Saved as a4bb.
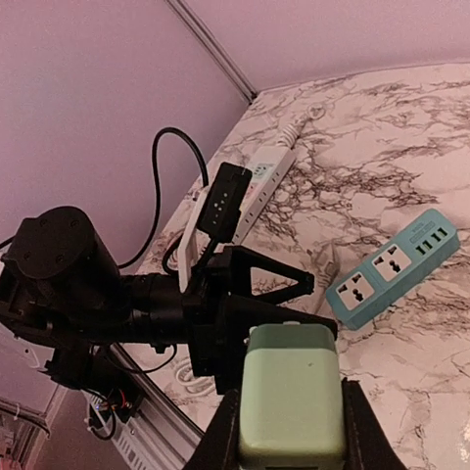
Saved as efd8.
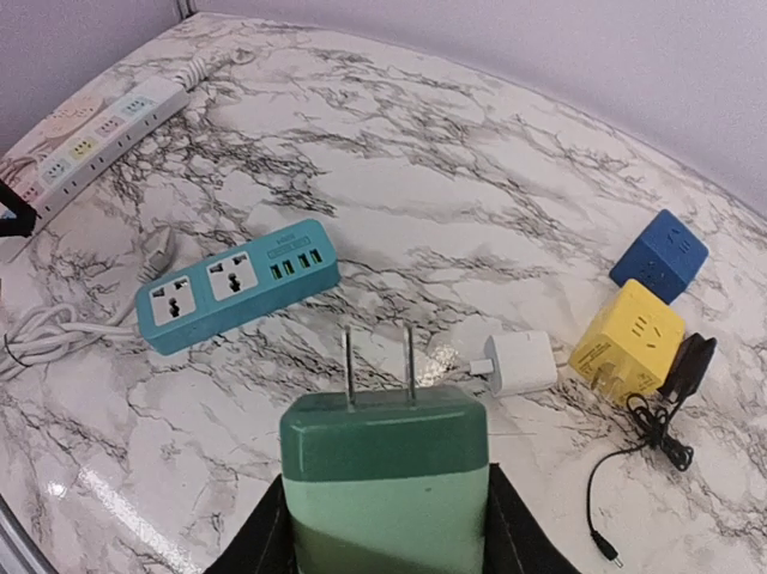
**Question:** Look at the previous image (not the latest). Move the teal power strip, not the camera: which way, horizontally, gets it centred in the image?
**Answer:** Left.

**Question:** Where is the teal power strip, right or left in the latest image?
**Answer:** Left.

